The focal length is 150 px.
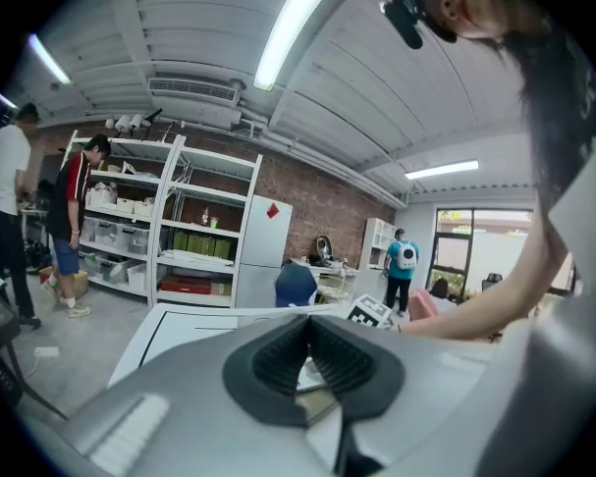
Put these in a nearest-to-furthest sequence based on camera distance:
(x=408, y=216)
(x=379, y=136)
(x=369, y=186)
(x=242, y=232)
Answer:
(x=242, y=232) → (x=379, y=136) → (x=369, y=186) → (x=408, y=216)

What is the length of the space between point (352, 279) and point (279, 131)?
9.820 ft

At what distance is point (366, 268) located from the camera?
9.865 ft

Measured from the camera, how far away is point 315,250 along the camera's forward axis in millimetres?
2754

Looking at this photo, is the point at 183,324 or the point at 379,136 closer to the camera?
the point at 183,324

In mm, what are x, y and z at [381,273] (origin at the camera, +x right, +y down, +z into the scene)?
(1687, 704, 2702)

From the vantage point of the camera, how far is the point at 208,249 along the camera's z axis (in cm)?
171.1

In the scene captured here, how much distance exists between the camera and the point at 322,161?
2.361 m

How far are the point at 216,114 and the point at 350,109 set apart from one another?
5.865 ft

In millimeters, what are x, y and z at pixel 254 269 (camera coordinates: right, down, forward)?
(-529, 377, 1755)

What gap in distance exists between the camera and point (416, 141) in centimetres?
163.7

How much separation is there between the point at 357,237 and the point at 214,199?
9.552 feet

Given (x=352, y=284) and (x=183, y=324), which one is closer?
(x=183, y=324)

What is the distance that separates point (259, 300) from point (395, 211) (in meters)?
4.166

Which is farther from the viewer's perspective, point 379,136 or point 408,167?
point 408,167

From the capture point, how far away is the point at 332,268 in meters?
2.252

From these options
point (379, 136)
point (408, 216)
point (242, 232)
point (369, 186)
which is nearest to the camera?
point (242, 232)

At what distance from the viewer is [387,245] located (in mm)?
3308

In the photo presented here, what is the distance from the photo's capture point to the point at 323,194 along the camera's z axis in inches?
108.51

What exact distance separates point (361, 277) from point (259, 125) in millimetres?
3408

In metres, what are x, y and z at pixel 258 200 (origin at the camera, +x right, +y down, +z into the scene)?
(-0.469, -0.453, 1.717)

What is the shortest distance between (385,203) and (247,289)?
12.524 ft

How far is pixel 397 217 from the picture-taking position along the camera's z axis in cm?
371.5
